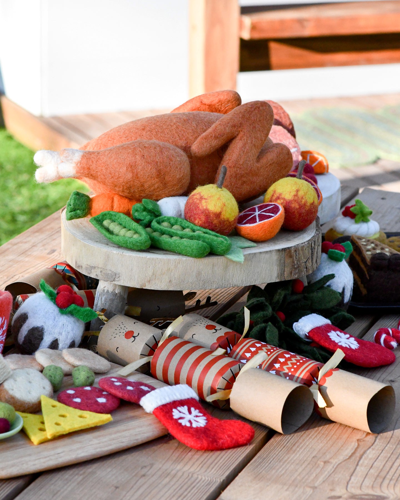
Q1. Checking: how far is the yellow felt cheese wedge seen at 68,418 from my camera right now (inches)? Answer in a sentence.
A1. The range from the camera to the yellow felt cheese wedge seen at 68,418 is 34.3 in.

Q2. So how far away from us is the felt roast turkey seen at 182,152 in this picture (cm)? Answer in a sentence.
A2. Relative to the camera, the felt roast turkey seen at 182,152 sits at a depth of 101.8 cm.

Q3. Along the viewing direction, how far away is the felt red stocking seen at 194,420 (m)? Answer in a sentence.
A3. From where the picture was taken, the felt red stocking seen at 194,420 is about 0.888 m away.

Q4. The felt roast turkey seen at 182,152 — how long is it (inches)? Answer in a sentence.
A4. End to end, the felt roast turkey seen at 182,152 spans about 11.1 in.

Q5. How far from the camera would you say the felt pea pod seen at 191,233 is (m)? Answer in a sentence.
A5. In this image, the depth of the felt pea pod seen at 191,233 is roughly 0.973 m.

